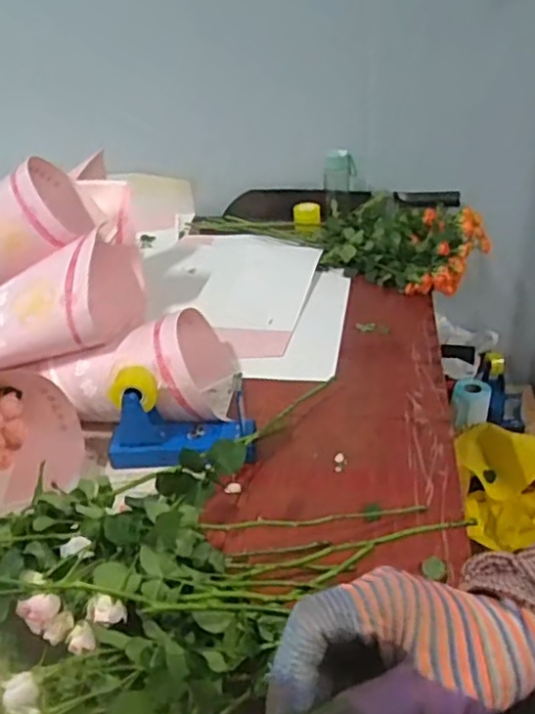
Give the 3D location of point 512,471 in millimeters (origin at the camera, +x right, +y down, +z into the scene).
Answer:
(503, 238, 1374)

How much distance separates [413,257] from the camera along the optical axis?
1.364m

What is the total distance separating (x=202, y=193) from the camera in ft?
5.897

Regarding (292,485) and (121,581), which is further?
(292,485)

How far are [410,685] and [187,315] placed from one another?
88.3 cm

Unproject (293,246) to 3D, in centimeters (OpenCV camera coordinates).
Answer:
(6.0, -25.4, 154.7)

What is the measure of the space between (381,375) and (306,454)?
0.724ft

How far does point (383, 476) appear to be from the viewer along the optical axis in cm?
88.3

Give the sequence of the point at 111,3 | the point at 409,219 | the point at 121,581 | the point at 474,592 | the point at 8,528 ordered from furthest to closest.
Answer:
the point at 409,219 → the point at 111,3 → the point at 8,528 → the point at 121,581 → the point at 474,592

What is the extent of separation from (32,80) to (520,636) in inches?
65.95

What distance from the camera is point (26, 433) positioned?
93.5cm

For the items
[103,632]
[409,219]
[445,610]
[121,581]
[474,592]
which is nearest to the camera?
[445,610]

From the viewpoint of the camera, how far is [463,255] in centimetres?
135.3

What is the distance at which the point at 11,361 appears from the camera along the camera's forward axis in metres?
0.979

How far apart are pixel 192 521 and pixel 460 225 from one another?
100.3cm

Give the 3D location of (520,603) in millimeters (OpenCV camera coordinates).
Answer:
(119, 116, 313)

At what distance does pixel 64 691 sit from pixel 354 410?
0.571 meters

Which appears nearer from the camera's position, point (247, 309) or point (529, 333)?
point (247, 309)

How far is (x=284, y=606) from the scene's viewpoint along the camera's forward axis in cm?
63.2

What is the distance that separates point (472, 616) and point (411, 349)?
859 mm

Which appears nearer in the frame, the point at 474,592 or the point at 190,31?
the point at 474,592

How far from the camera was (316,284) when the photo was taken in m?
1.391

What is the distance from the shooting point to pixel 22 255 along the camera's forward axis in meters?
1.095
